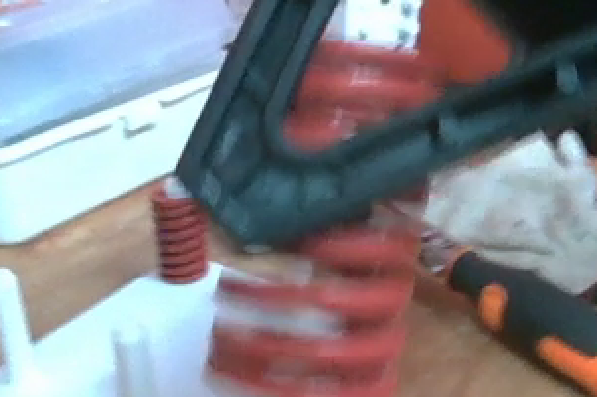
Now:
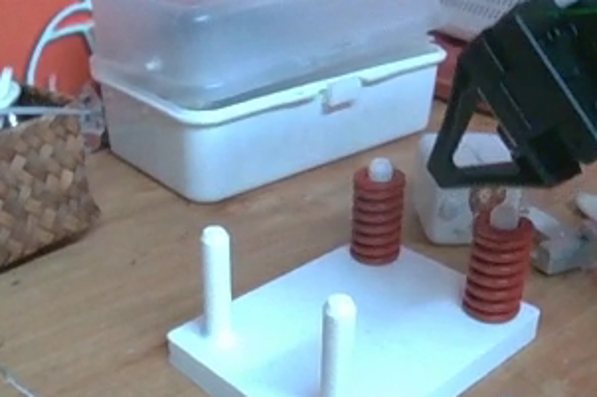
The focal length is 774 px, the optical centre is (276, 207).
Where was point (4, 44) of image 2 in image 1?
out of view
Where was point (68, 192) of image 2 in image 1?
out of view
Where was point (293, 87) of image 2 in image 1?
[88, 116]
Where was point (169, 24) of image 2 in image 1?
out of view
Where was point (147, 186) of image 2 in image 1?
out of view
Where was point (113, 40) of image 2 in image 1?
out of view
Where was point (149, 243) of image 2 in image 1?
out of view
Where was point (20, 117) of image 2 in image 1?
out of view
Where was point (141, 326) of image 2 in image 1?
out of view
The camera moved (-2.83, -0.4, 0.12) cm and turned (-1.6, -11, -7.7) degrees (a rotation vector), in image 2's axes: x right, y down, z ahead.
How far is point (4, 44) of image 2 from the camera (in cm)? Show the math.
In image 1: out of view, so can't triangulate
Estimated depth ~ 60.9 cm
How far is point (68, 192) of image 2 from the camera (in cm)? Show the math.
In image 1: out of view, so can't triangulate
Estimated depth ~ 46.7 cm
